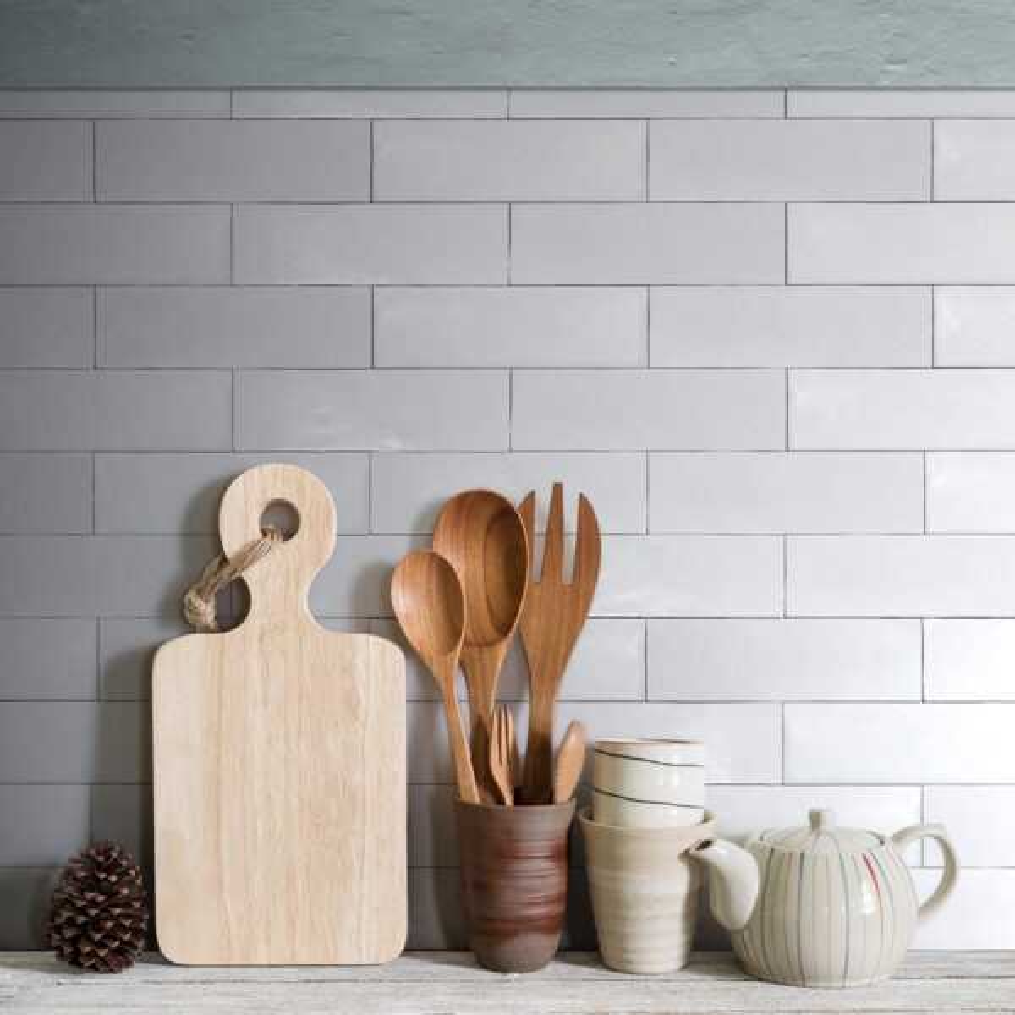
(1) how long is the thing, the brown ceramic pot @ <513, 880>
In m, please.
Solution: roughly 0.119 m
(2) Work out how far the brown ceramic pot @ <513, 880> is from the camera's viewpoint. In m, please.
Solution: roughly 1.161 m
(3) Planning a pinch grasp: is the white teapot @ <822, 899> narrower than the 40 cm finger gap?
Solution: yes
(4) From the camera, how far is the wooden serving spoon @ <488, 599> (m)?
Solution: roughly 1.231 m
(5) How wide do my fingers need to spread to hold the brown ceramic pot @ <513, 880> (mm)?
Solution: roughly 75 mm
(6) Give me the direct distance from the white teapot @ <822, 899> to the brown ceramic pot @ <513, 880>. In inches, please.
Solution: roughly 8.7 in
